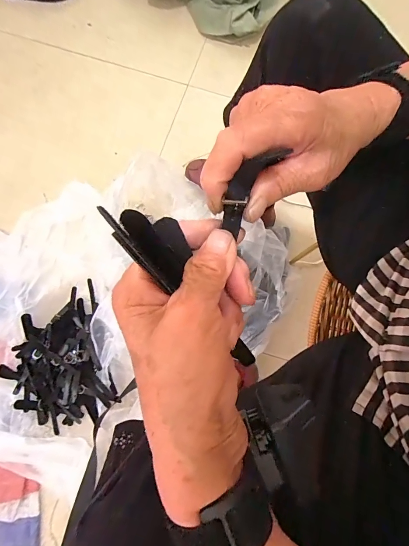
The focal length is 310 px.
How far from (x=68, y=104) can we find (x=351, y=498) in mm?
948

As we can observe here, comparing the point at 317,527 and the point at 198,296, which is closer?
the point at 198,296

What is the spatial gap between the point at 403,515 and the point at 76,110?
37.48 inches

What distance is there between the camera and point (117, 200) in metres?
0.547

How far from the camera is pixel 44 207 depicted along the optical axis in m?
0.748

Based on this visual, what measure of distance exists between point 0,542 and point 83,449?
0.231 m

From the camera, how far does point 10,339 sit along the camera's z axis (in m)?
0.674

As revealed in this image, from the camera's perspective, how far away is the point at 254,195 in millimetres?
175

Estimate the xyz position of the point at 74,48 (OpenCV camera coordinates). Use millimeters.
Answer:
(-364, -631, 847)

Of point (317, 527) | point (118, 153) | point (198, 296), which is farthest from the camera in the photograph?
point (118, 153)

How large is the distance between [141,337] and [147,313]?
0.012 meters

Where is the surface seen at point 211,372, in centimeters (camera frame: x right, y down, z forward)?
(0.4, 4.5, 14.5)

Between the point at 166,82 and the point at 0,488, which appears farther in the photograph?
the point at 166,82

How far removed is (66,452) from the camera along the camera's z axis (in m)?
0.644

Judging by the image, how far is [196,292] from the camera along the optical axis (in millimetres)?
150

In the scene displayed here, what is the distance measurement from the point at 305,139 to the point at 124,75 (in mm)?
841

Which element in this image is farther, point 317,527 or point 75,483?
point 75,483

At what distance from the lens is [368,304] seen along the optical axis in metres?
0.317

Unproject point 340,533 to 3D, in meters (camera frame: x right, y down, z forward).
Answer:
(0.100, 0.191, 0.234)

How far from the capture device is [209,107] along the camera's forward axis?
32.33 inches

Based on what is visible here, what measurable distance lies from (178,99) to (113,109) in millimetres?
174

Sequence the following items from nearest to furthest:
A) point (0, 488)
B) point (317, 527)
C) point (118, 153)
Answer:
1. point (317, 527)
2. point (0, 488)
3. point (118, 153)

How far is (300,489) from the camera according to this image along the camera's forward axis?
25.9cm
